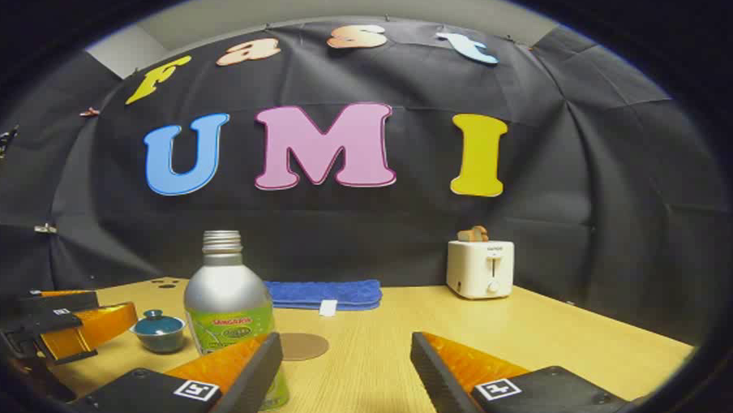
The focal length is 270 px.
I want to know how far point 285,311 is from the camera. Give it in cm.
46.0cm from the camera.
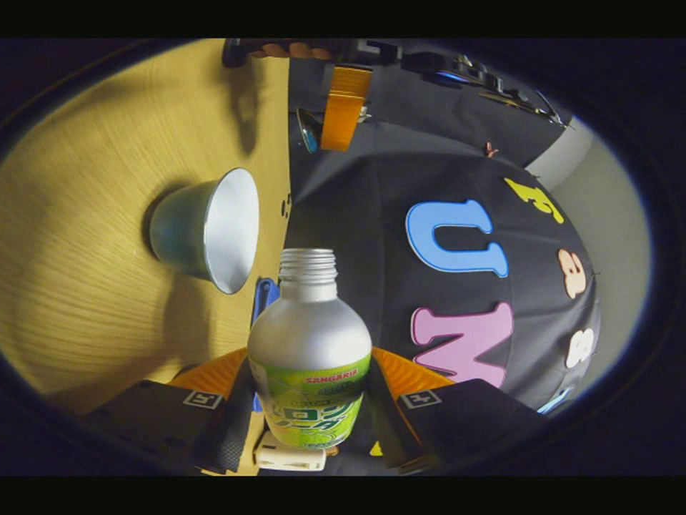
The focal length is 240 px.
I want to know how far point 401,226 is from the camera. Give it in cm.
61.1cm from the camera.
